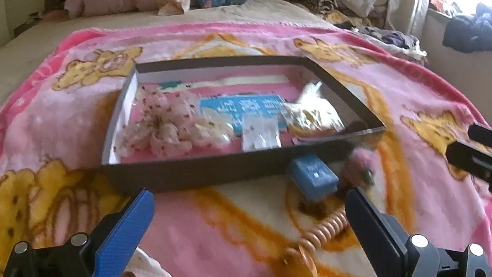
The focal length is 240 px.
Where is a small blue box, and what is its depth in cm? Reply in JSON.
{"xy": [314, 178], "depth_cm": 19.7}
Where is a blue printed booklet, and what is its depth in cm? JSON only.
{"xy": [258, 105], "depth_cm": 33.0}
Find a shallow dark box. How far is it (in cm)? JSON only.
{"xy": [181, 173], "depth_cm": 19.6}
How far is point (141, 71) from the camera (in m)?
0.35
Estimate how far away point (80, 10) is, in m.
1.09
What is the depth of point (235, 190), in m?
0.21
